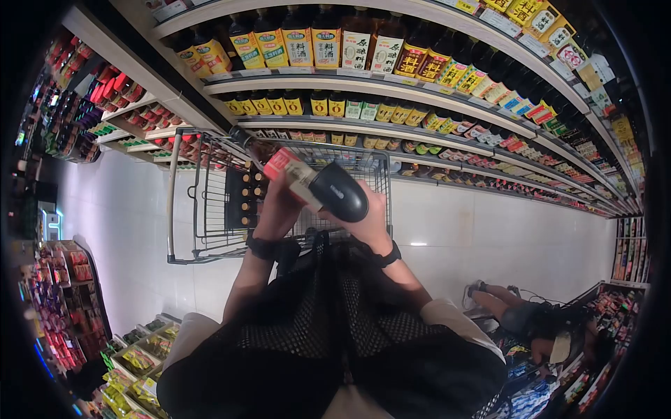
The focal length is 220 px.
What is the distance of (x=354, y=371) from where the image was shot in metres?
0.173

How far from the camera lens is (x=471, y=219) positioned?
1640mm

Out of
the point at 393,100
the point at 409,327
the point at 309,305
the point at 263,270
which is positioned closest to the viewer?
the point at 409,327

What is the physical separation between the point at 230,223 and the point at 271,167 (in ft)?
1.928

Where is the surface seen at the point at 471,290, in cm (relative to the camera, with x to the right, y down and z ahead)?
(119.6, 73.4, 148.2)

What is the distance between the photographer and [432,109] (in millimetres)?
677

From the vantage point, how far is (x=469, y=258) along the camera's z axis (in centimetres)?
166.4

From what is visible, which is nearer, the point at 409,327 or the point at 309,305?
the point at 409,327

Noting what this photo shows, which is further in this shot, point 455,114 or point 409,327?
point 455,114

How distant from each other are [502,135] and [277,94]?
36.82 inches

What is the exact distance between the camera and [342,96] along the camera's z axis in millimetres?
663

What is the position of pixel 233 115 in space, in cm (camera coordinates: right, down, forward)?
(-42.5, -38.3, 79.4)

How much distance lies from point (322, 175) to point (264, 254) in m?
0.188

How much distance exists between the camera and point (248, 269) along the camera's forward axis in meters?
0.381

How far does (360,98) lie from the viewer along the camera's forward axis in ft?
2.195

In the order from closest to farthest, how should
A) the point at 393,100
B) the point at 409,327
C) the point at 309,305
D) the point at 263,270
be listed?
the point at 409,327
the point at 309,305
the point at 263,270
the point at 393,100

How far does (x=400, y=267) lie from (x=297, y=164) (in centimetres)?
28.7

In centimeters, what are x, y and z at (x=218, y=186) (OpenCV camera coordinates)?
(-47.5, -8.1, 80.0)

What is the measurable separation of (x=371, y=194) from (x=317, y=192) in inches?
3.64

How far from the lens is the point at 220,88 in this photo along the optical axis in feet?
1.770

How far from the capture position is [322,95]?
2.176 ft

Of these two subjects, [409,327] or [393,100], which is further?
[393,100]

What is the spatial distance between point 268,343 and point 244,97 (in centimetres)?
76.0
